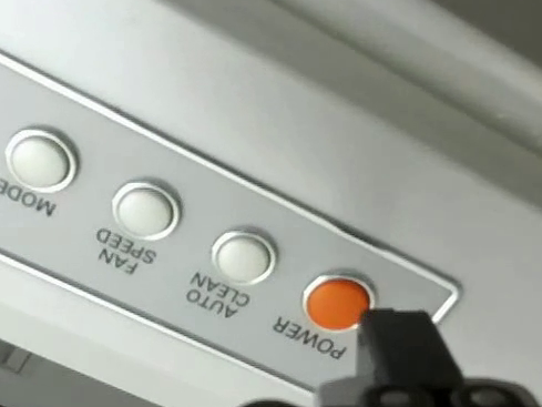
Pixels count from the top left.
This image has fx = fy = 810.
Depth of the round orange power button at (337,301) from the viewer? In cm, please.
Roughly 19.6 cm.
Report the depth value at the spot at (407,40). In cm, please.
Roughly 17.8 cm.
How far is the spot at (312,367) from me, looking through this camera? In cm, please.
Roughly 20.8 cm.
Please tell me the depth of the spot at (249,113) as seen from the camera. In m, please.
Roughly 0.174 m.
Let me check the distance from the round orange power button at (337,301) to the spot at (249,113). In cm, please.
Roughly 5.2 cm.
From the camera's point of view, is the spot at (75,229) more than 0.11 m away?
Yes.
